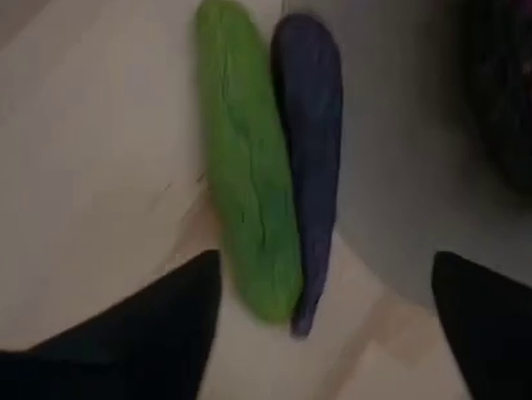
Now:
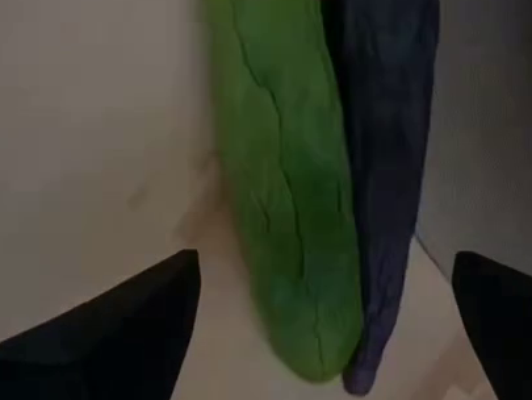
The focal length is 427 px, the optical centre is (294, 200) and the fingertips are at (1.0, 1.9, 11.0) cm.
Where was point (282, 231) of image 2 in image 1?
[252, 221]
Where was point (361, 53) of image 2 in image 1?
[297, 112]
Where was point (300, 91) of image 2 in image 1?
[259, 135]
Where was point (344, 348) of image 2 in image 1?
[290, 300]
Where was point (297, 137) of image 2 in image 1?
[258, 162]
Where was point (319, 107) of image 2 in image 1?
[273, 144]
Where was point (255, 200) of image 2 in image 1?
[235, 201]
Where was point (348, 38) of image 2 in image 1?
[288, 104]
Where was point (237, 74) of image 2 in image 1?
[223, 124]
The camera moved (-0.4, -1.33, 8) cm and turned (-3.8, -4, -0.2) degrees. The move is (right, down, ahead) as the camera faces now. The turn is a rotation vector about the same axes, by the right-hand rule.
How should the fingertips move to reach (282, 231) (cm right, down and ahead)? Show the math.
Same point in image 1: (252, 221)
Lens distortion: small
Without the rotation = (252, 221) rotated by (3.8, 4, 0.2) degrees = (282, 193)
Shift in y = 193 − 231 = -38 px
Pixels from centre = 193 − 200 = -7 px
Depth = (focal length × move down − pixels from centre × move ahead) ÷ shift = (427 × (-1.33) − (-7) × 8) ÷ (-38) = (-567.91 − (-56)) ÷ (-38) = -511.91 ÷ (-38) = 13.5 cm
Right of the camera = (x − centre x) × depth ÷ focal length = (282 − 294) × 13.5 ÷ 427 = -0.4 cm
Down from the camera = (y − centre y) × depth ÷ focal length = (231 − 200) × 13.5 ÷ 427 = 1.0 cm
From the fingertips = (right, down, depth) − fingertips = (-0.4, 1.0, 13.5) − (1.0, 1.9, 11.0) = (-1.4, -0.9, 2.5) cm
Is that point where the fingertips would close? no
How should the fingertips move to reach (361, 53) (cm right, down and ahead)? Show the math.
Same point in image 1: (297, 112)
Lens distortion: small
Without the rotation = (297, 112) rotated by (3.8, 4, 0.2) degrees = (328, 82)
Shift in x = 328 − 361 = -33 px
Pixels from centre = 328 − 294 = 34 px
Depth = (focal length × move right − pixels from centre × move ahead) ÷ shift = (427 × (-0.4) − 34 × 8) ÷ (-33) = (-170.8 − 272) ÷ (-33) = -442.8 ÷ (-33) = 13.4 cm
Right of the camera = (x − centre x) × depth ÷ focal length = (361 − 294) × 13.4 ÷ 427 = 2.1 cm
Down from the camera = (y − centre y) × depth ÷ focal length = (53 − 200) × 13.4 ÷ 427 = -4.6 cm
From the fingertips = (right, down, depth) − fingertips = (2.1, -4.6, 13.4) − (1.0, 1.9, 11.0) = (1.1, -6.5, 2.4) cm
Is that point where the fingertips would close? no
